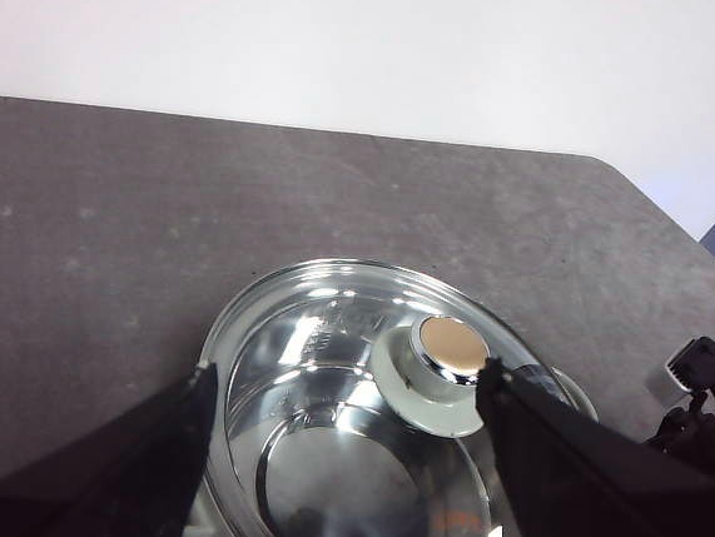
**I'd like to know which is nearer the camera: the surface at (102, 404) or the surface at (645, 412).**
The surface at (102, 404)

**Tell me the distance from the camera to the surface at (597, 69).**
37.8 inches

**Which of the surface at (446, 234) and the surface at (645, 188) is at the greater distance from the camera?**
The surface at (645, 188)

